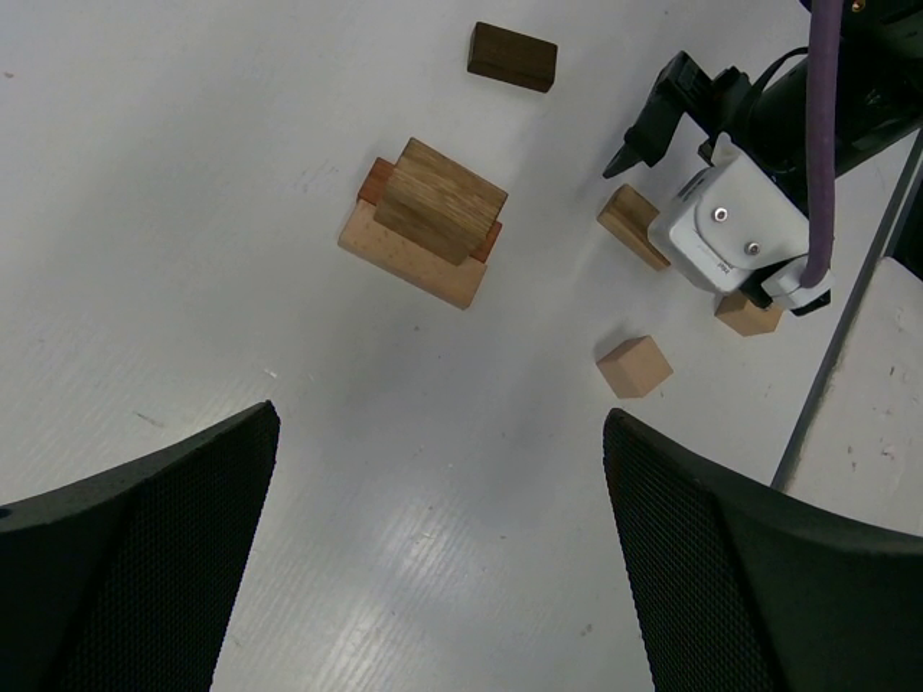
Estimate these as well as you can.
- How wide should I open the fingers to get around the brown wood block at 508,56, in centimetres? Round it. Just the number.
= 3
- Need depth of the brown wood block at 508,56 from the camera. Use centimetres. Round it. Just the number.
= 38
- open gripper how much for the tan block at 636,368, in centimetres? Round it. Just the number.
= 4
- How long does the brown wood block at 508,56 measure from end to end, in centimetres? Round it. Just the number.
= 6
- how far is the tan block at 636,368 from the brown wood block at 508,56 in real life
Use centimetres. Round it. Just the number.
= 23
